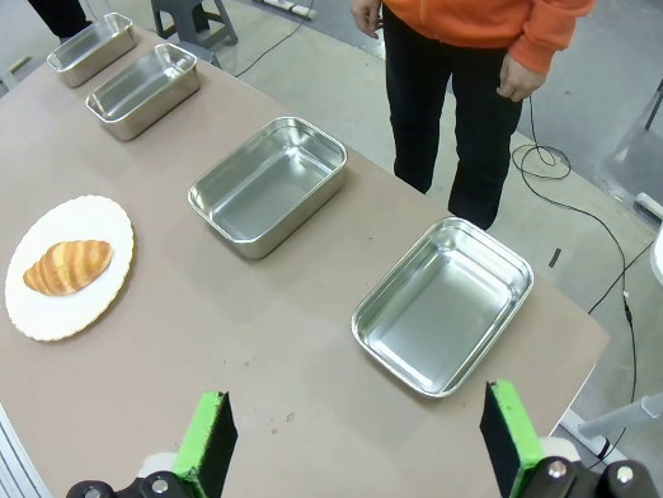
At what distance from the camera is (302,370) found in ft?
1.58

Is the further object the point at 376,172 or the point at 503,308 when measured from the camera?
the point at 376,172

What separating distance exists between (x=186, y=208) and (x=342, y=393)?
1.070ft

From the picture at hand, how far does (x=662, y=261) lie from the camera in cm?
51.5

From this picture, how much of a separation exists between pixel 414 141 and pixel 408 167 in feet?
0.46

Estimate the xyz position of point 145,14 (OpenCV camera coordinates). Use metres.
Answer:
(-1.247, -1.591, 2.637)

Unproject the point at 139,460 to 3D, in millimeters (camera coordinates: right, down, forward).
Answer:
(-214, 231, 437)

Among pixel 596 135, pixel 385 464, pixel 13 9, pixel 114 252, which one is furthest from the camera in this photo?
pixel 13 9

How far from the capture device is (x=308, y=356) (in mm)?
488

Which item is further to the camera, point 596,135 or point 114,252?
point 596,135

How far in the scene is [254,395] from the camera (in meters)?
0.47

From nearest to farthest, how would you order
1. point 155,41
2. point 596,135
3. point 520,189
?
point 155,41 → point 520,189 → point 596,135

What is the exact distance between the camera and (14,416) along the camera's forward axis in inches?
18.39

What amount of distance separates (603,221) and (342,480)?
1600 millimetres

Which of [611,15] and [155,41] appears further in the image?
[611,15]

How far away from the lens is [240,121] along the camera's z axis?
68.0 centimetres

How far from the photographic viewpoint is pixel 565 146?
1774 millimetres

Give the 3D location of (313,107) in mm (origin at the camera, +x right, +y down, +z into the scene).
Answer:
(-83, -642, 2009)

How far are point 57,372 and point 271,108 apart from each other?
0.49 meters

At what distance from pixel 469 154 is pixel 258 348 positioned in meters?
0.87

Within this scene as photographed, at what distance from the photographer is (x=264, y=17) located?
2.44 m

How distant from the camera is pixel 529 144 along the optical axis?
5.880 feet

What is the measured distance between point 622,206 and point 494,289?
1495 mm
